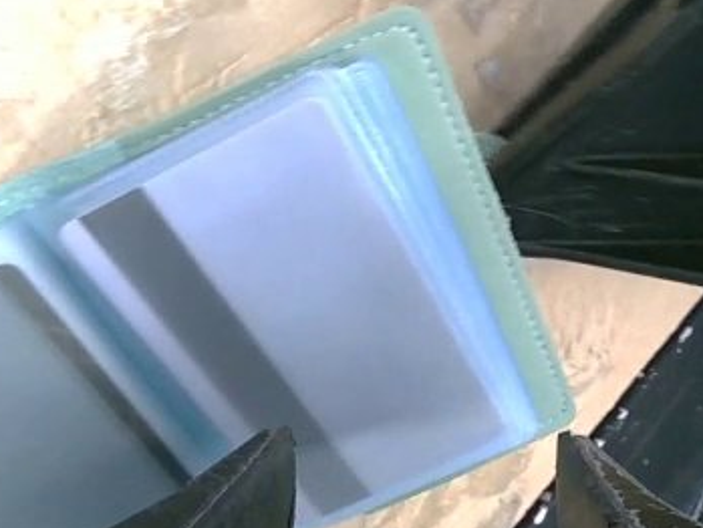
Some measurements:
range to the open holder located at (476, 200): 16 cm.
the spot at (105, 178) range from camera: 14 cm.
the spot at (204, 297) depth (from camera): 15 cm.
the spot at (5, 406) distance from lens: 15 cm.
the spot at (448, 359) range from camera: 17 cm.
